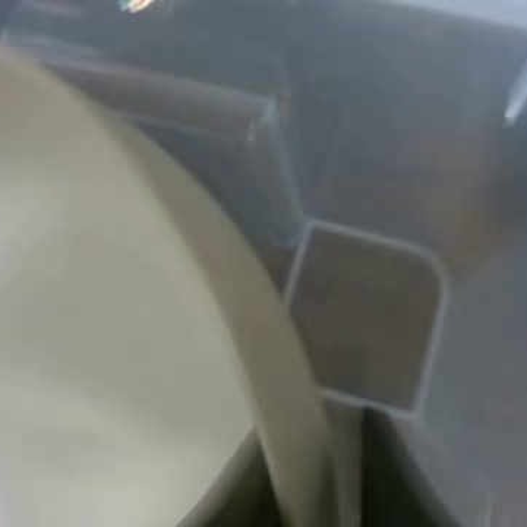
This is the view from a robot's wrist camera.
lateral gap from the jaws to the container at pixel [394, 251]: right 1.5 inches
the container at pixel [394, 251] approach depth from the gripper tips: 5.3 inches
